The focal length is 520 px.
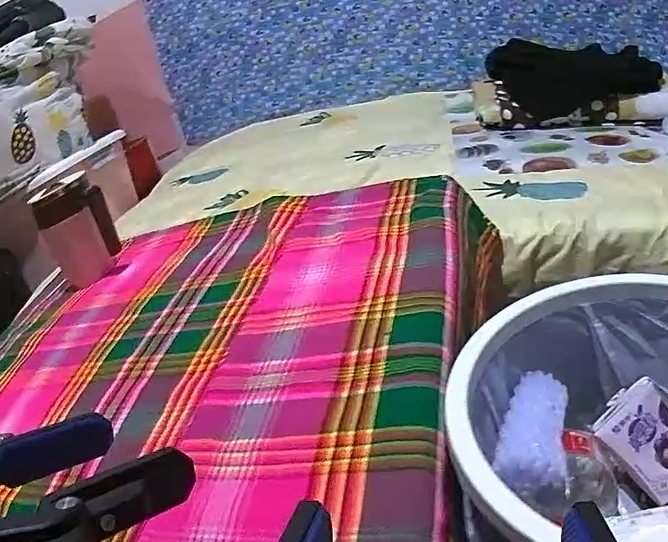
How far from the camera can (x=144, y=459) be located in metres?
0.145

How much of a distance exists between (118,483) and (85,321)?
45.4 cm

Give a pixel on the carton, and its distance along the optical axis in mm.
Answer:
[657,440], 257 mm

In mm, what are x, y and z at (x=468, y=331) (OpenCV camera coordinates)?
(106, 47, 398)

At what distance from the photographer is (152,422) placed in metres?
0.337

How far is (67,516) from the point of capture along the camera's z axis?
0.111 m

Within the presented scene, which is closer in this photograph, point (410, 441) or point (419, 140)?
point (410, 441)

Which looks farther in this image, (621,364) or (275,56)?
(275,56)

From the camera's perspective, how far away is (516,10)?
4.317 ft

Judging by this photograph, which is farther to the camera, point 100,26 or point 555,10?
point 100,26

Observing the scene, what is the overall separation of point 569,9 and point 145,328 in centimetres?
141.1

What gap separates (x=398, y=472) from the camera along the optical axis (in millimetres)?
241

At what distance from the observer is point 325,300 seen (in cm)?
41.5

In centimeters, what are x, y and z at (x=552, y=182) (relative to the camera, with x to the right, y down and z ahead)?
(32.8, -14.9, 75.1)

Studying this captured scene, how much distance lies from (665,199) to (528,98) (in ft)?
1.763

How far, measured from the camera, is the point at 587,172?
76.7 cm

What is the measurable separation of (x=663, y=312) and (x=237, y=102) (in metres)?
1.567

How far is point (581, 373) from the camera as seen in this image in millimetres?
349
